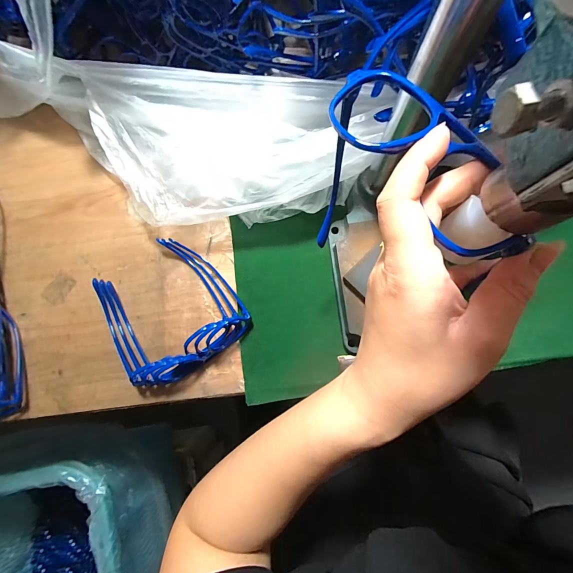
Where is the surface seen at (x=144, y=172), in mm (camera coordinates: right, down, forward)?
(-155, -125, 335)

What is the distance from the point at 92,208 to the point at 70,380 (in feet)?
0.69

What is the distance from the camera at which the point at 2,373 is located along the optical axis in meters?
0.35

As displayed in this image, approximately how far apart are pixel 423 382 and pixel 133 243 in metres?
0.36

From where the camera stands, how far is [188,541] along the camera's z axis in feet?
0.73

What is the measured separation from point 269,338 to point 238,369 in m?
0.05

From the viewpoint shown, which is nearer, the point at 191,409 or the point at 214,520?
the point at 214,520

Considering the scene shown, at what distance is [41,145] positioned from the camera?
1.313 ft

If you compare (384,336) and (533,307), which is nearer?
(384,336)

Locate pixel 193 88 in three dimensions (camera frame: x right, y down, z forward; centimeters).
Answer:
(-9.8, -20.7, 32.0)

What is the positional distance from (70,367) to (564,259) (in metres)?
0.57

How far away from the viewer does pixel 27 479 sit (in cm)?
45.8

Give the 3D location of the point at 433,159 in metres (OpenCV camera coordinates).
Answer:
(0.063, -0.054, 0.130)

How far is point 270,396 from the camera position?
333mm

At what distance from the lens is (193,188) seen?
1.097ft

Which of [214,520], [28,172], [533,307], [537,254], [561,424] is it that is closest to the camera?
[537,254]

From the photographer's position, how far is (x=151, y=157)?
0.33m

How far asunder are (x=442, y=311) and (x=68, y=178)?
0.48m

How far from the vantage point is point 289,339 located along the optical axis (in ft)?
1.14

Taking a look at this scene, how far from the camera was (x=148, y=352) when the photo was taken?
0.35 meters

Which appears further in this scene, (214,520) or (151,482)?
(151,482)

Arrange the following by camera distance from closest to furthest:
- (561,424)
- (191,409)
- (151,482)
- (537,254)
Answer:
(537,254) → (151,482) → (191,409) → (561,424)

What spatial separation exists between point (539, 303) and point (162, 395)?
16.71 inches
